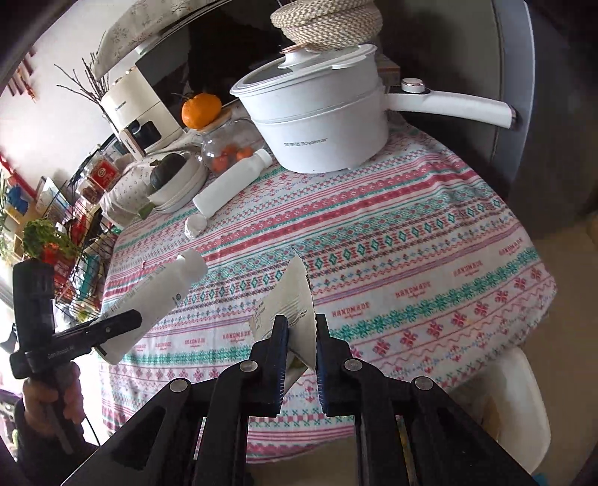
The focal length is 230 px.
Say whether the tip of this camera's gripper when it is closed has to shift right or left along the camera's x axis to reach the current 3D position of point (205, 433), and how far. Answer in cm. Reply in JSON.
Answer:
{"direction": "left", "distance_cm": 2.7}

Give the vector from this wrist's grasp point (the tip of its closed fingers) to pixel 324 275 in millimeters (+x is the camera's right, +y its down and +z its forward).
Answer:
(27, -22, 140)

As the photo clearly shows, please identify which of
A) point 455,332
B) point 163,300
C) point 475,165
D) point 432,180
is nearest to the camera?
point 455,332

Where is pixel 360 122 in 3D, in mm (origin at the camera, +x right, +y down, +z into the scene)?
(83, -194, 268)

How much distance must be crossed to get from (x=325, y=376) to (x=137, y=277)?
493mm

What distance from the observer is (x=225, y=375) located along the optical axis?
70 millimetres

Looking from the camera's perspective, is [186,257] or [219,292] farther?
[219,292]

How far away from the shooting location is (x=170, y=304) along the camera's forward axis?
21.4 centimetres

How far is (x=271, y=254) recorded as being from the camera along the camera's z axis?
313mm

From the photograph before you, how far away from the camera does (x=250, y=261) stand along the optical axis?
0.32 m

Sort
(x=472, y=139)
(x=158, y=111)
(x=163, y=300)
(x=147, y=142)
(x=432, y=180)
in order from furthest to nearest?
(x=147, y=142), (x=158, y=111), (x=472, y=139), (x=432, y=180), (x=163, y=300)

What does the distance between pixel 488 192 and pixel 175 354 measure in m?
0.51

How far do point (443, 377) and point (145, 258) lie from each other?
1.838 feet

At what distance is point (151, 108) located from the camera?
43.8 cm

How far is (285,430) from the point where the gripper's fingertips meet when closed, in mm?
152

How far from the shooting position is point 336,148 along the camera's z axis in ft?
0.97

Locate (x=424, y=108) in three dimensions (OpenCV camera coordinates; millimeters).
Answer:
(177, -221, 238)

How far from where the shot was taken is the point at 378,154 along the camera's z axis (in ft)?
1.11

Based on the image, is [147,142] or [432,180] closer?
[432,180]

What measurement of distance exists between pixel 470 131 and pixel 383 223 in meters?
0.33

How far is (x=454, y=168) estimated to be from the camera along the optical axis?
0.919 ft

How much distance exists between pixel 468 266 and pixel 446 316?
0.208 feet

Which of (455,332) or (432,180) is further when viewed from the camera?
(432,180)

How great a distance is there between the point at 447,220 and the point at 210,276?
0.34 metres

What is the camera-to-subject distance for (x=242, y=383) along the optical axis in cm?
6.7

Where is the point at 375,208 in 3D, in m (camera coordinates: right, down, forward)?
(0.099, -0.073, 0.289)

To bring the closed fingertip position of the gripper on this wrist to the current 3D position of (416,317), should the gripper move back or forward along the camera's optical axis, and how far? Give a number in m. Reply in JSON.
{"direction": "forward", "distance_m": 0.077}
